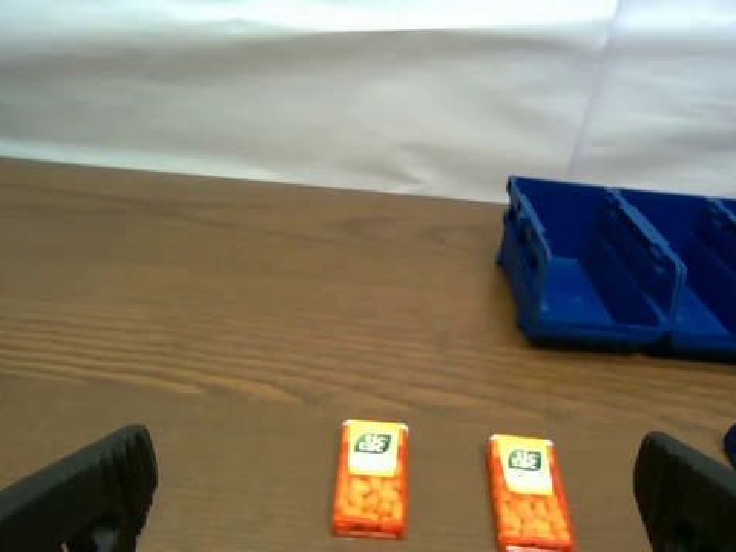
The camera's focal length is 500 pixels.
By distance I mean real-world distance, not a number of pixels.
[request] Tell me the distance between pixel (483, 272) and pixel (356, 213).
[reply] approximately 16.6 centimeters
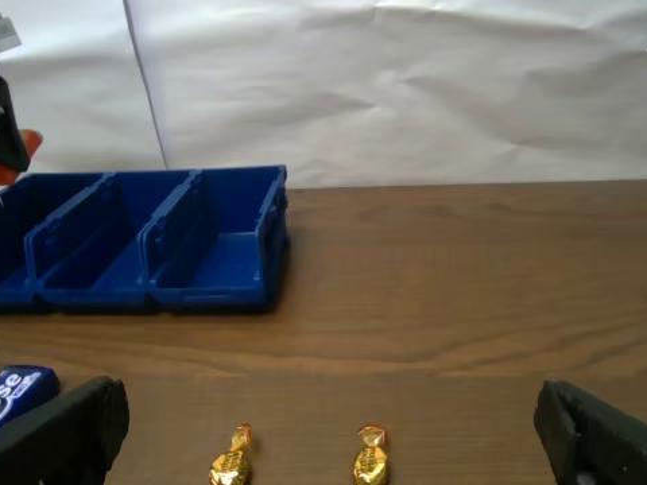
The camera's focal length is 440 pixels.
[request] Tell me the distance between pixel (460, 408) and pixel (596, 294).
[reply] approximately 18.9 centimeters
